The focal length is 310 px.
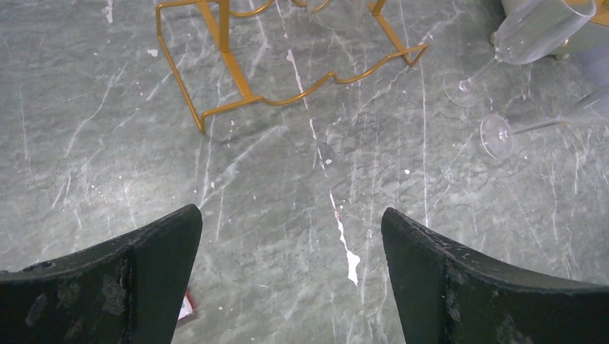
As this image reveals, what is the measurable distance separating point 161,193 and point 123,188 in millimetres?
38

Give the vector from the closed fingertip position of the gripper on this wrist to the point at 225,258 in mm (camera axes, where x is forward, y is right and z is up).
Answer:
(177, -76, -72)

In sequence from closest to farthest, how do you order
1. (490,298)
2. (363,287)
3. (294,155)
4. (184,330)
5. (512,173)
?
(490,298)
(184,330)
(363,287)
(294,155)
(512,173)

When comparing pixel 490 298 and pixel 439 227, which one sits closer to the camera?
pixel 490 298

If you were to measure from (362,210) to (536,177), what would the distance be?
30.7cm

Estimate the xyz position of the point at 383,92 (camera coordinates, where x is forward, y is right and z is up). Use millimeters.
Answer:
(456, 117, 121)

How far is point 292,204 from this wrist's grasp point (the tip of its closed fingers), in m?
0.215

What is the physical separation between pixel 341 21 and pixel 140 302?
491mm

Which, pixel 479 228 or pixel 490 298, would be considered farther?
pixel 479 228

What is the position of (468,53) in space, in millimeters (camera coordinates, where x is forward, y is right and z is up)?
(534, 287, 210)

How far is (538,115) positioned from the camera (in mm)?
526

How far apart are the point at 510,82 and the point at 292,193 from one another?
1.472 feet

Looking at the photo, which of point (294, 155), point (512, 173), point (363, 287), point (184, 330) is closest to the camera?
point (184, 330)

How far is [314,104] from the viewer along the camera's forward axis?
418 mm

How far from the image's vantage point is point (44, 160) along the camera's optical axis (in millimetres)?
313

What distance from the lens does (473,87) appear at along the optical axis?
1.666ft

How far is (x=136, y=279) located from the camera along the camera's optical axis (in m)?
0.091

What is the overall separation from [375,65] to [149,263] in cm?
44.0

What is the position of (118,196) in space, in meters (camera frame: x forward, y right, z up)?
(0.320, -0.193, -0.023)

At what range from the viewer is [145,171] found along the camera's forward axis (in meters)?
0.335

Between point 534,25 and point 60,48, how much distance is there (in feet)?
1.812

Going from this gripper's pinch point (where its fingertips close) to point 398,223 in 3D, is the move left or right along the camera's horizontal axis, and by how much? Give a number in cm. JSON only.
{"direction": "right", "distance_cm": 4.4}

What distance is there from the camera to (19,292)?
0.054 meters

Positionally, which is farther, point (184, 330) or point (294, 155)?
point (294, 155)

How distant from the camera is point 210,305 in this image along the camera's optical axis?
308 millimetres

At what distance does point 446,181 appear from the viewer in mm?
430

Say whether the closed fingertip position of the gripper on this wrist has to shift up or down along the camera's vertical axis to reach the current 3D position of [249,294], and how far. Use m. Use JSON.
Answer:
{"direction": "down", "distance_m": 0.108}
